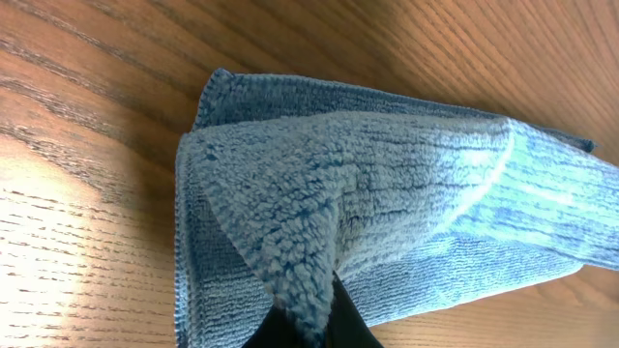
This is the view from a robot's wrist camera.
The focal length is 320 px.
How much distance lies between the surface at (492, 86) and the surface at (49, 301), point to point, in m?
About 0.233 m.
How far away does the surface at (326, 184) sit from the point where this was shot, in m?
About 0.091 m.
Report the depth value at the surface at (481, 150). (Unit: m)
About 0.148 m.
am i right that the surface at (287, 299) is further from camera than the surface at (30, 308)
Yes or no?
No.
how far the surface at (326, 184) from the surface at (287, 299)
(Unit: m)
About 0.034 m.
